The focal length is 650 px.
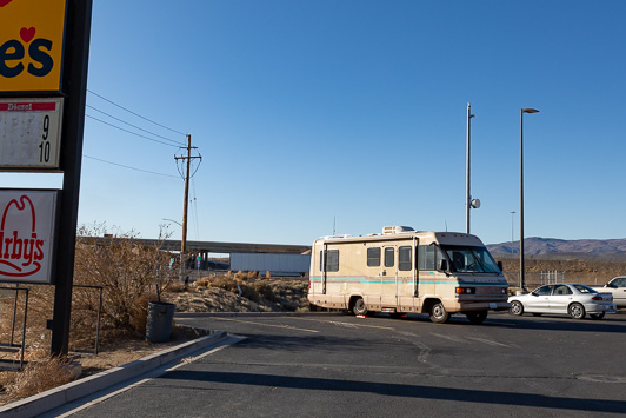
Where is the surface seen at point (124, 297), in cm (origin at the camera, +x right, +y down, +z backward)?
(-411, 192, -1414)

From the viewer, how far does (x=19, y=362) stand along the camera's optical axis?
907 centimetres

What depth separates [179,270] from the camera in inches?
605

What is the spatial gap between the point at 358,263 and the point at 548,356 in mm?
10124

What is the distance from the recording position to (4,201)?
994cm

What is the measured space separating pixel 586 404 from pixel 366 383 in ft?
9.44

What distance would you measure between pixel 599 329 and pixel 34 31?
1729 cm

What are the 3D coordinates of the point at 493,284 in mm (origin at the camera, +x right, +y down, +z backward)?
(5311, 2212, -19547)

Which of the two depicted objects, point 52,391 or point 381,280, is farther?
point 381,280

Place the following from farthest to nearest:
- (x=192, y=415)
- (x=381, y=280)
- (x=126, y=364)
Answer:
(x=381, y=280)
(x=126, y=364)
(x=192, y=415)

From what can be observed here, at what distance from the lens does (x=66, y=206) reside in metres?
9.86

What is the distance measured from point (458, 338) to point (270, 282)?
86.3 ft

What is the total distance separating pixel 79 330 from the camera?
44.8ft

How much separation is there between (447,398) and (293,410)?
7.01 feet

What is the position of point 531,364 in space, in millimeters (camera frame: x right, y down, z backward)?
(3818, 2717, -11704)

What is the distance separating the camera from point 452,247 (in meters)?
19.6

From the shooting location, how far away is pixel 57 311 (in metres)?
9.75

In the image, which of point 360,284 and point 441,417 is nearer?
point 441,417

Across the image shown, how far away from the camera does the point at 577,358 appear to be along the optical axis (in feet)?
41.5

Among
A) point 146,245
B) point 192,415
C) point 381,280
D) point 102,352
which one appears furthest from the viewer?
point 381,280

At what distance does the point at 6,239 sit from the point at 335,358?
5957 millimetres

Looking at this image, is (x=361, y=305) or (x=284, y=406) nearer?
(x=284, y=406)

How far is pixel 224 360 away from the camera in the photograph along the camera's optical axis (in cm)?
1131
